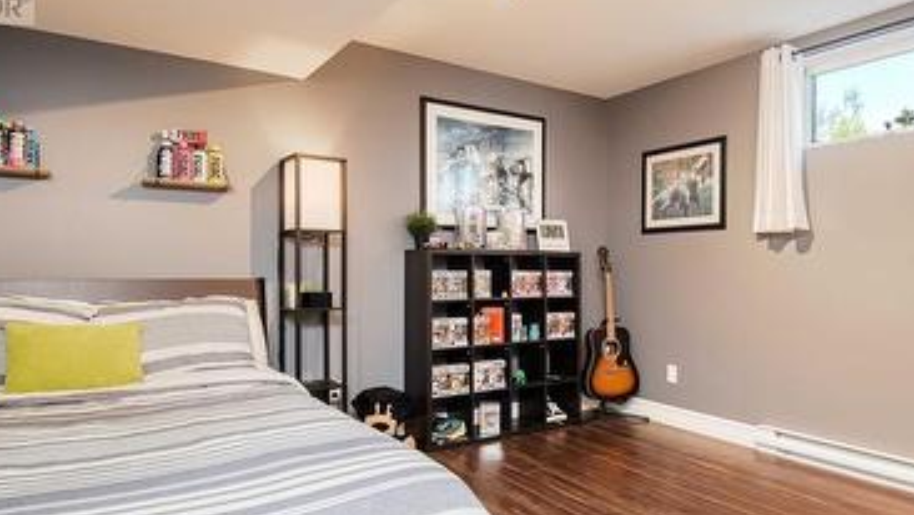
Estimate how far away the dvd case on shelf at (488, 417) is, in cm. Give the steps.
Edges: (487, 400), (487, 438)
True size ≈ 24.3 cm
Size in pixels = 438 − 400 = 38 px
Focal length ≈ 570 px
Depth = focal length × true size / size in pixels = 570 × 24.3 / 38 = 364.5 cm
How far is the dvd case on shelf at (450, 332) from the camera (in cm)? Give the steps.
Edges: (431, 332), (468, 332)
True size ≈ 23.0 cm
Size in pixels = 468 − 431 = 37 px
Depth = focal length × true size / size in pixels = 570 × 23.0 / 37 = 354.3 cm
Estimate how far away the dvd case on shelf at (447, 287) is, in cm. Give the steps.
Edges: (431, 284), (468, 284)
True size ≈ 23.2 cm
Size in pixels = 468 − 431 = 37 px
Depth = focal length × true size / size in pixels = 570 × 23.2 / 37 = 357.4 cm
